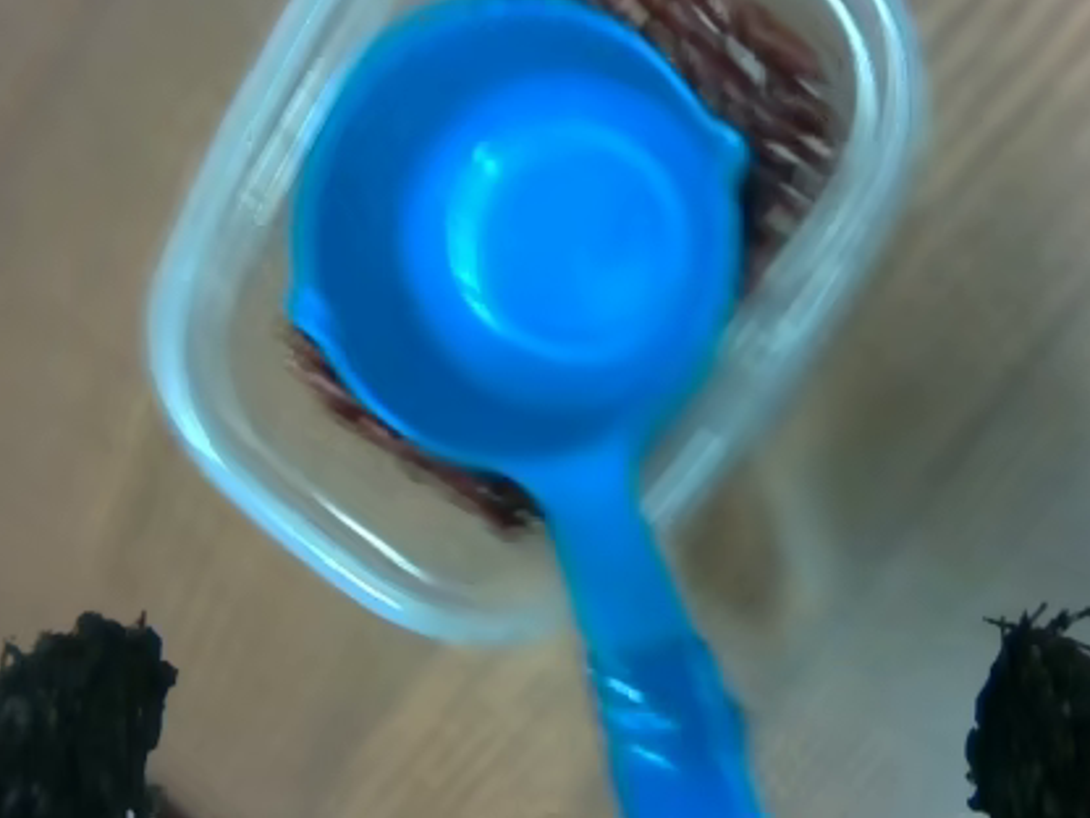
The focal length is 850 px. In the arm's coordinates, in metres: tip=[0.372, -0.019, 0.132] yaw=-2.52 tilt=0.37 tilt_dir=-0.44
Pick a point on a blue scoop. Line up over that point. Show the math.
Blue scoop: at (514, 234)
Going straight down, the gripper lands at: (642, 514)
Error right in the image: about -0.034 m
Error up in the image: about 0.051 m
Image right, in the arm's axes = (cos(yaw), sin(yaw)) = (cos(-2.52), sin(-2.52)) = (-0.813, -0.582)
Image up, in the arm's axes = (-sin(yaw), cos(yaw)) = (0.582, -0.813)
Move = error right * image right + error up * image up = -0.034 * (-0.813, -0.582) + 0.051 * (0.582, -0.813) = (0.057, -0.022) m
Goal = tip + move = (0.372, -0.019) + (0.057, -0.022) = (0.429, -0.041) m
Length of the move = sqrt(0.057^2 + (-0.022)^2) = 0.061 m
Lined up already (within 0.02 m)? 0.061 >= 0.02, so no
